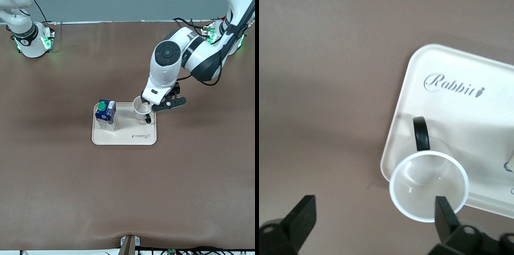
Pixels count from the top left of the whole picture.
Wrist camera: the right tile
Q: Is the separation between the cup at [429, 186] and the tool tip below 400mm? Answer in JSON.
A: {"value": true}
